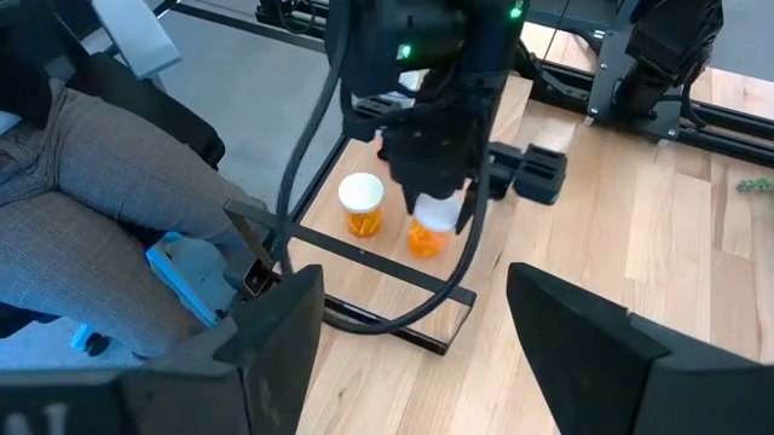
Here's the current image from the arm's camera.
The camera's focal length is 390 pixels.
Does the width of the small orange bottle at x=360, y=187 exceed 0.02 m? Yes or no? Yes
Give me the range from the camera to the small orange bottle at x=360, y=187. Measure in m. Around 0.392 m
